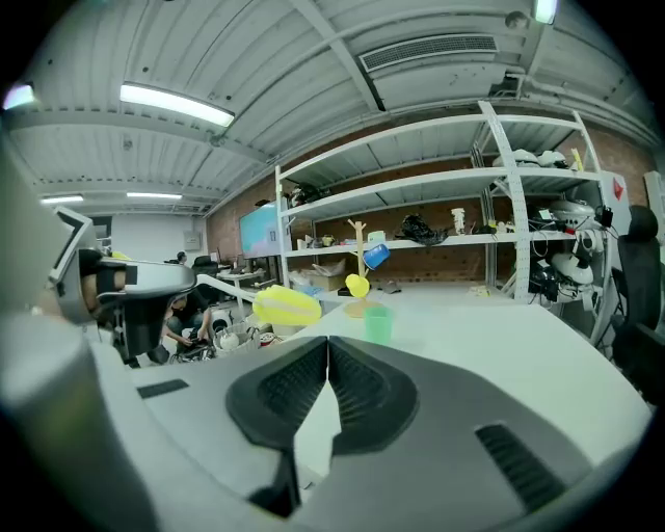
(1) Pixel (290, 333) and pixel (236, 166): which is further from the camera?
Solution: pixel (236, 166)
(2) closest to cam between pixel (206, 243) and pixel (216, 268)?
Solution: pixel (216, 268)
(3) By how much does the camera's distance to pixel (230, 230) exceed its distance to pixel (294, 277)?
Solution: 1.88 meters
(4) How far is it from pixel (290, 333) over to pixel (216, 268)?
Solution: 2.01 meters
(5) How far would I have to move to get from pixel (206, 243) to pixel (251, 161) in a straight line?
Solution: 3.75 meters
